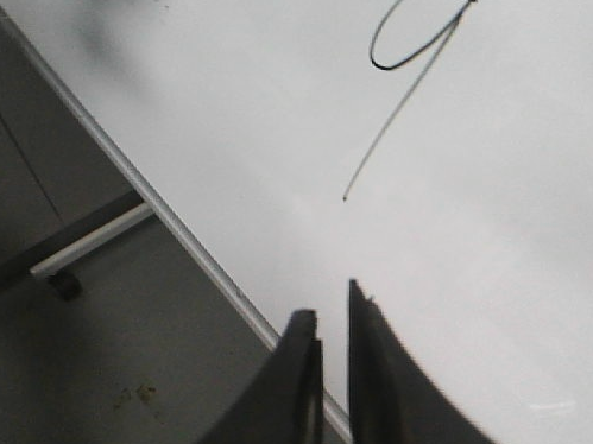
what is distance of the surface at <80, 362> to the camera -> About 1221 mm.
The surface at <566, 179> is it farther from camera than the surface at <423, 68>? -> nope
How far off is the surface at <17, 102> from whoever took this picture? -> Somewhere near 1015 mm.
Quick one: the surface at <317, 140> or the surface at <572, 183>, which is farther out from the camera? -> That's the surface at <317, 140>.
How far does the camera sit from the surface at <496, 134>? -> The depth is 327 mm.
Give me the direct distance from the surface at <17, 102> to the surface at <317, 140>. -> roughly 783 mm
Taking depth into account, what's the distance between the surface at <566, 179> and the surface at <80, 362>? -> My estimate is 1122 mm.
